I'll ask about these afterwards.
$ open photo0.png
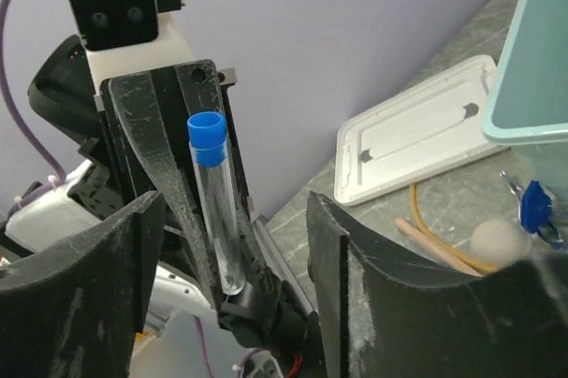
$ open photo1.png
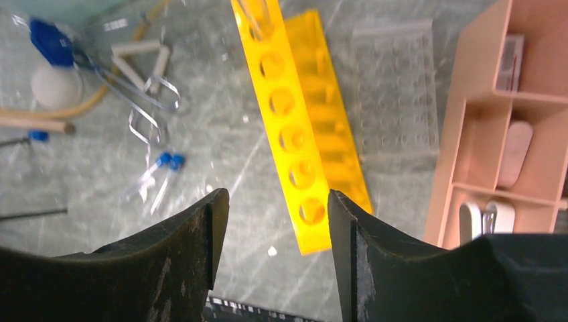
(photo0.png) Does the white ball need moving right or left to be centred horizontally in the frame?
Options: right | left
left
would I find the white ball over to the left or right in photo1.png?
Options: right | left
left
